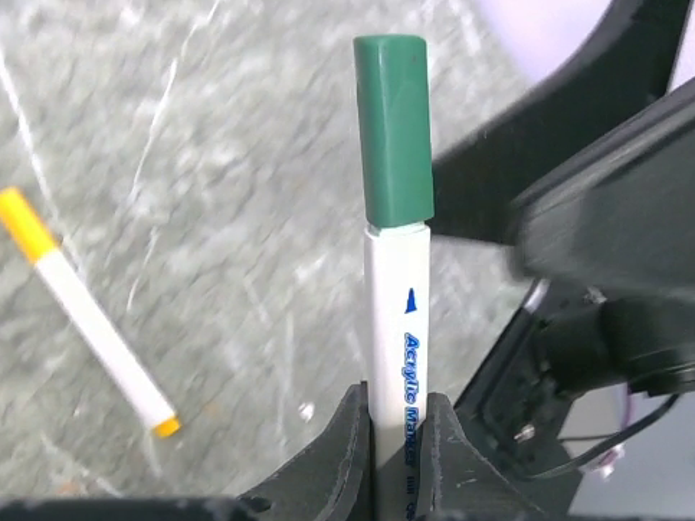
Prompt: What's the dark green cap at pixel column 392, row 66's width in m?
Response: 0.012 meters

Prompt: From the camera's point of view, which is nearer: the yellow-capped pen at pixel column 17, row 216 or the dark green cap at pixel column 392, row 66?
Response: the dark green cap

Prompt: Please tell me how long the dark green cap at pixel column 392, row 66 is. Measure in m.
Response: 0.030 meters

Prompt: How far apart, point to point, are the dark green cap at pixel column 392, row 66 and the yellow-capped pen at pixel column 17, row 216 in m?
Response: 0.221 meters

